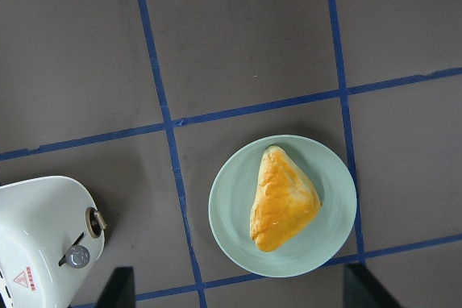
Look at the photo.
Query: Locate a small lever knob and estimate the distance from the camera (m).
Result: (77, 256), 0.381m
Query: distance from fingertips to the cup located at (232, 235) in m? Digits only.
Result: Not in view
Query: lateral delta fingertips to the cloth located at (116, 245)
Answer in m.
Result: Not found
